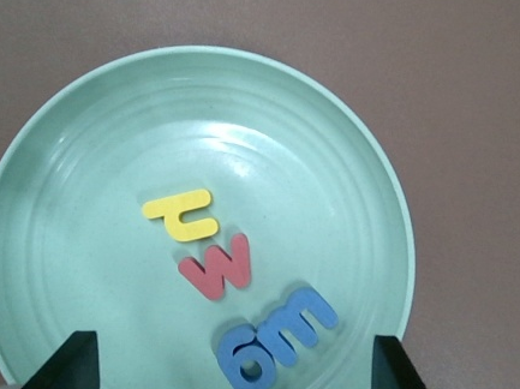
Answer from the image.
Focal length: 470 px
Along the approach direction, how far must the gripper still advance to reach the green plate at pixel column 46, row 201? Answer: approx. 6.3 centimetres
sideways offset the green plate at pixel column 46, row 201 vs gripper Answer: left by 9.6 centimetres
